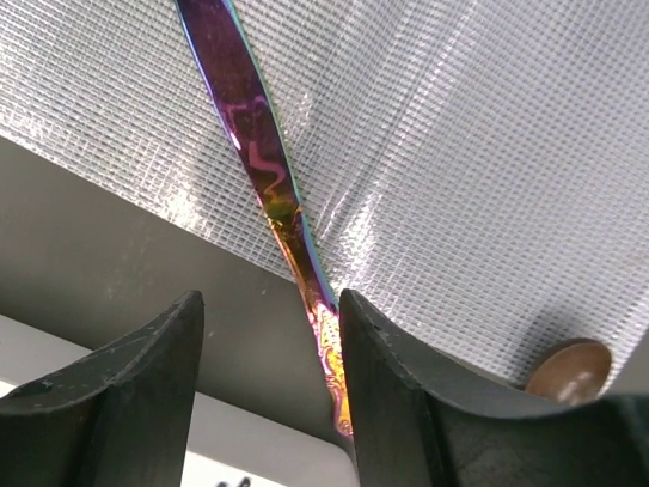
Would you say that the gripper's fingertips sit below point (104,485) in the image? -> No.
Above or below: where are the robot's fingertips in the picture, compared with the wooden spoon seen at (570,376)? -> In the picture, the robot's fingertips are above the wooden spoon seen at (570,376).
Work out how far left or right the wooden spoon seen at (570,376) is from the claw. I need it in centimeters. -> Something like 12.0 centimeters right.
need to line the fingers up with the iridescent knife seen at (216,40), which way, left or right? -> I'd say left.
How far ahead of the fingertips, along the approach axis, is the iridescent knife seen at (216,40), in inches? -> About 3.1 inches.
